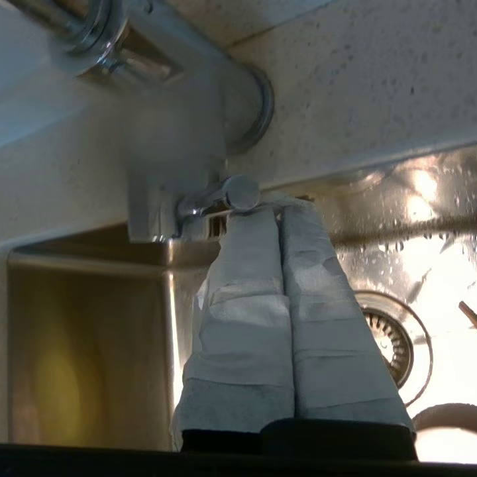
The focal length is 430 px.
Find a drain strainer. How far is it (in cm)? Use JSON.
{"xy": [400, 335], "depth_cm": 39.3}
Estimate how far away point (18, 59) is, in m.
0.27
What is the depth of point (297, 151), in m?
0.23
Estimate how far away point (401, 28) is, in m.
0.21
